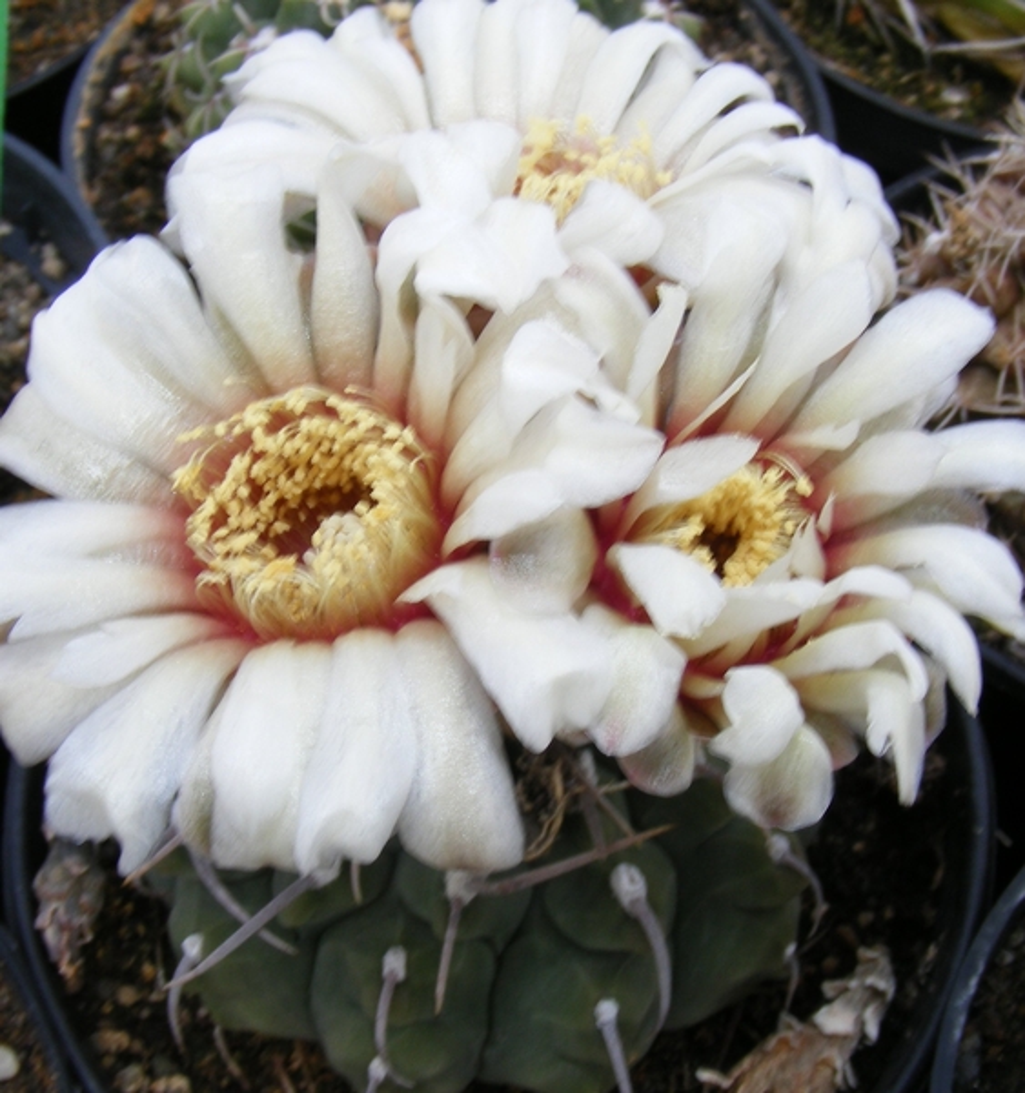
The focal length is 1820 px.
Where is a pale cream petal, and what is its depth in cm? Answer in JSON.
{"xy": [456, 762], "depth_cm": 12.2}
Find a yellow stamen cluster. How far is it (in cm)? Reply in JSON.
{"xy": [310, 514], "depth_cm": 14.9}
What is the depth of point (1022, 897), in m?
0.177
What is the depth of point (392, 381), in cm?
13.9
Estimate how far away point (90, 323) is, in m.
0.134
